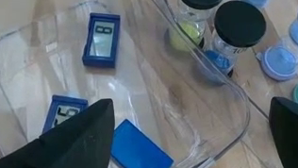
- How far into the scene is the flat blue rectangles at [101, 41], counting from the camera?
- 342 mm
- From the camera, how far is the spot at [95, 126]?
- 86 mm
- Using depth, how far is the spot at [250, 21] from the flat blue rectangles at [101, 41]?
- 164 mm
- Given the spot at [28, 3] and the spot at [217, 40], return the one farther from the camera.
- the spot at [28, 3]
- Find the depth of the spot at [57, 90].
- 331 mm
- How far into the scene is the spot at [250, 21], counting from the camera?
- 260 mm
